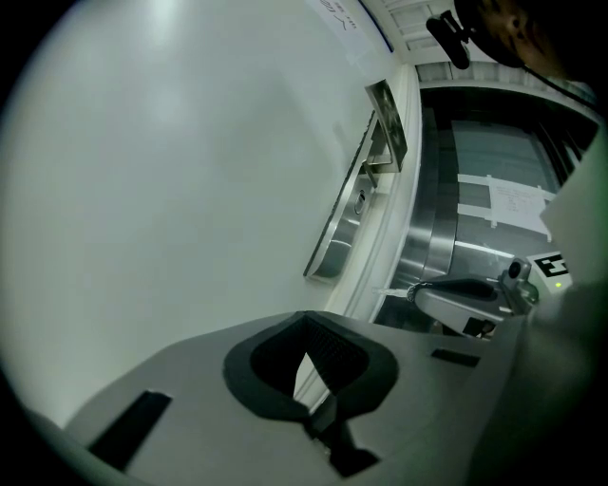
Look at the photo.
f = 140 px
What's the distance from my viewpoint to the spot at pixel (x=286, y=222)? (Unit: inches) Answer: 5.5 inches
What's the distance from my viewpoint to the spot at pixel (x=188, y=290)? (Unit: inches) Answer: 3.5 inches
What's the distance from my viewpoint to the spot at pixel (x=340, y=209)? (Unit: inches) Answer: 7.1 inches
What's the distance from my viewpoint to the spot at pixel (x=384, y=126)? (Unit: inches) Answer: 5.2 inches
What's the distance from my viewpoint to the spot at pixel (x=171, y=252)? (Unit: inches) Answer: 3.0 inches
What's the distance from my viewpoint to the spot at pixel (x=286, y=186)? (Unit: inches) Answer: 5.1 inches
